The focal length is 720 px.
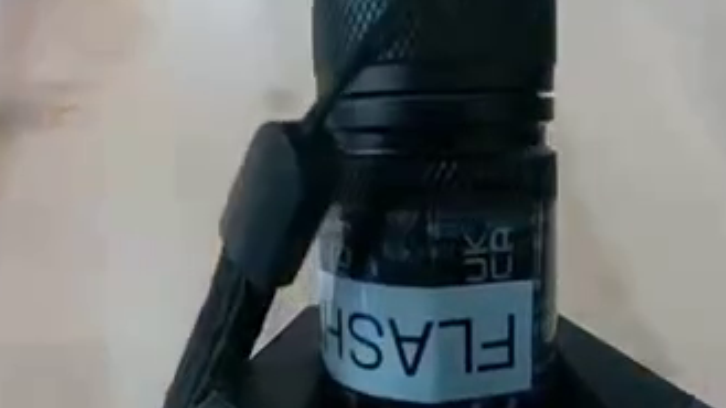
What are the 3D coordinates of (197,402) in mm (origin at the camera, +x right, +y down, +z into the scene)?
(-18, 22, 79)

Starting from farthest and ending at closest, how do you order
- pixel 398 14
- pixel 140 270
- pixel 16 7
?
pixel 16 7, pixel 140 270, pixel 398 14

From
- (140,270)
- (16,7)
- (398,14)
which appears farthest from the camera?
(16,7)

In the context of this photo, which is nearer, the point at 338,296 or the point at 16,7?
the point at 338,296

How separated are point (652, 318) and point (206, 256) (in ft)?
0.419

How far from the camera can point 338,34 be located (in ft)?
0.258

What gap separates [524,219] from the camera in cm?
7.7

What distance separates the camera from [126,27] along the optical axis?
28.2 cm

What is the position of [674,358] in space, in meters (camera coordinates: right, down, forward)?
(0.081, 0.040, 0.185)

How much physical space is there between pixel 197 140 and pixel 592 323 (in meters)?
0.139

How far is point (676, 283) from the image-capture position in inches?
7.76

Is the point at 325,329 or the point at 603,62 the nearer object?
the point at 325,329

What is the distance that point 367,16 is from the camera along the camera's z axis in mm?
76

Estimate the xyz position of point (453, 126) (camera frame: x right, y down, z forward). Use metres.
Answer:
(0.009, -0.008, 0.075)

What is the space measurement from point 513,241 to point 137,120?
0.201m

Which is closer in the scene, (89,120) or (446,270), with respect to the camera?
(446,270)

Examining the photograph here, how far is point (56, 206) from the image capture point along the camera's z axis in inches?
9.13

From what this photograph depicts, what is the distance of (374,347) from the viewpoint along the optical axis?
0.254 feet

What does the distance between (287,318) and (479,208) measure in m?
0.131

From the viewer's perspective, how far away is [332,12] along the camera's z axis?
0.261 ft

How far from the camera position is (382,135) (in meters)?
0.077

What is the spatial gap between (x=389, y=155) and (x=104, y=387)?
148mm
